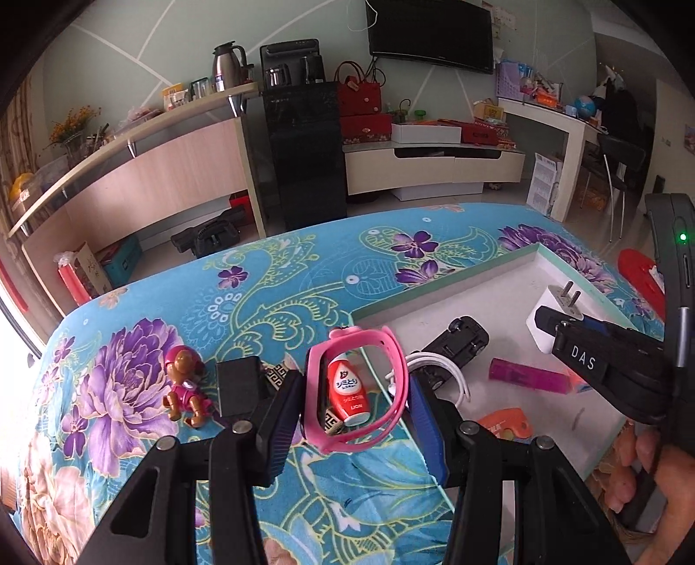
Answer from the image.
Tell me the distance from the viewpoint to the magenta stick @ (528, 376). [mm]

The camera is 190 mm from the magenta stick @ (528, 376).

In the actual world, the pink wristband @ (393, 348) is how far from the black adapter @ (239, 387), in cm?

Just about 13.7 cm.

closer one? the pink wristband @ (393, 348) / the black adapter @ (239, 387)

The pink wristband is closer.

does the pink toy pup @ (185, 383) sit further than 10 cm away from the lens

Yes.

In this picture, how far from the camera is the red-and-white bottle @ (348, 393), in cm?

It's roughly 19.5 cm from the lens.

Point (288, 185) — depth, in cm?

It's about 112.2 cm away.

